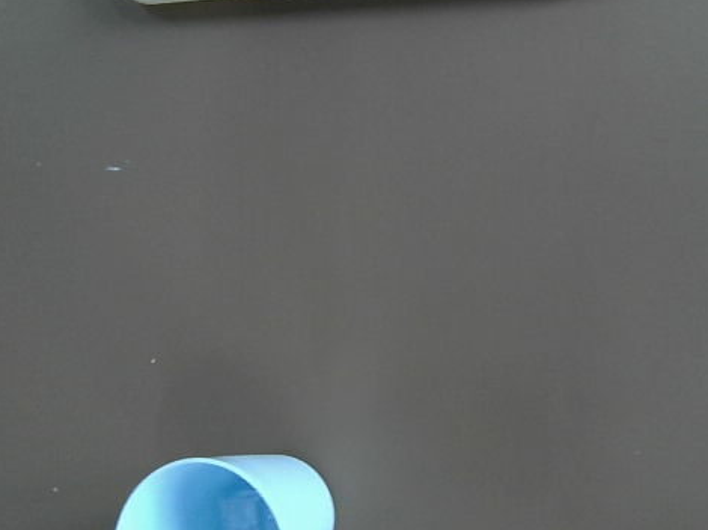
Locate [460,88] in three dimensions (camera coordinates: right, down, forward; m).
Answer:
(0.051, -0.085, 0.334)

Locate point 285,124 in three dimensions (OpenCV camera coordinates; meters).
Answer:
(-0.035, -0.072, 0.359)

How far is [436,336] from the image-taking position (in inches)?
12.60

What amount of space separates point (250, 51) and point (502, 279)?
0.18 metres

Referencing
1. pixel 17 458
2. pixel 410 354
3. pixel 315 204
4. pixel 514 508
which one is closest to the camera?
pixel 514 508

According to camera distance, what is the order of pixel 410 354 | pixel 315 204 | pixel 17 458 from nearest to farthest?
pixel 410 354 < pixel 315 204 < pixel 17 458

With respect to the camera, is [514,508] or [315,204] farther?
[315,204]

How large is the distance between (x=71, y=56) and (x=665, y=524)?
388 mm

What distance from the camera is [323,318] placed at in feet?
1.11

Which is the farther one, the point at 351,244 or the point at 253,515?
the point at 351,244

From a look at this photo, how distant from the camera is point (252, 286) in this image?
35.2 centimetres

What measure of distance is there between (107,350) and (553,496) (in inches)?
9.25

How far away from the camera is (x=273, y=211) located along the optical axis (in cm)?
35.4

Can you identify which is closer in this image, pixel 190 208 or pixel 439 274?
pixel 439 274

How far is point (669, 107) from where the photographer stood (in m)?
0.30

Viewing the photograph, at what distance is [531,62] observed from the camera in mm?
325

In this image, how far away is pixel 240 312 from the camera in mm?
352

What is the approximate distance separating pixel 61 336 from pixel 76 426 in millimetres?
49

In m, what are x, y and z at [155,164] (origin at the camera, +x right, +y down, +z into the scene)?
(-0.106, -0.054, 0.379)

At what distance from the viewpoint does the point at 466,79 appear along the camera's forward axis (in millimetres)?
334

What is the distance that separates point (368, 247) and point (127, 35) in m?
0.19

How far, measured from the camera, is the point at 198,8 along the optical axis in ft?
1.26

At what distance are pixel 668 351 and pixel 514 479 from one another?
0.282 ft
